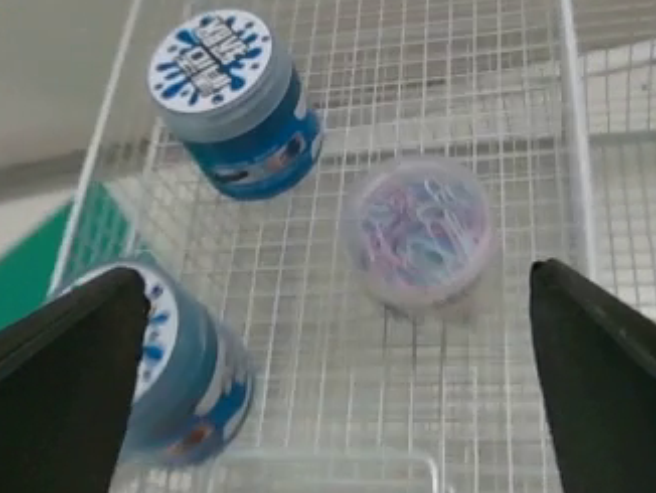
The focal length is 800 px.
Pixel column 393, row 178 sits 30.7 cm from the camera.
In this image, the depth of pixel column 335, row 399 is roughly 54.9 cm.
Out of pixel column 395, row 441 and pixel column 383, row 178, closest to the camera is pixel column 383, row 178.
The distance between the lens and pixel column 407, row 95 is 64.1 cm.
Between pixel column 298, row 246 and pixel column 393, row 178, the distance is 30.9 cm.
